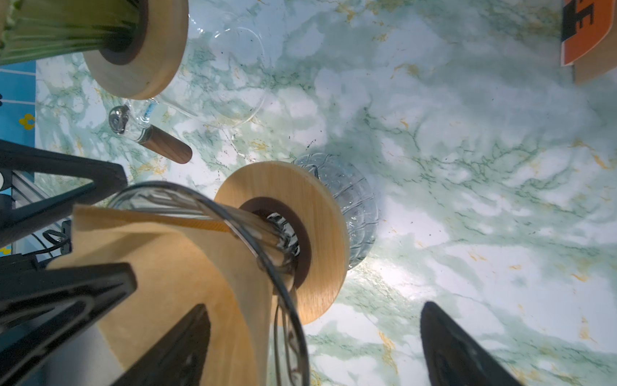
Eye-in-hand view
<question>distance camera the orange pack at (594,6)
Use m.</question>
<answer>0.128 m</answer>
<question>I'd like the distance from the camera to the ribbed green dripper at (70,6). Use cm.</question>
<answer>11.4 cm</answer>
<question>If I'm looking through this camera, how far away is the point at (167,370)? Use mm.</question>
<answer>73 mm</answer>
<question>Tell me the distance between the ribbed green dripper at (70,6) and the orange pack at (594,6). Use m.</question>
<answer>0.279 m</answer>
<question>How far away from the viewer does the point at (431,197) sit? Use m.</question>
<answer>0.211 m</answer>
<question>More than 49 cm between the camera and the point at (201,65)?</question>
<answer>no</answer>
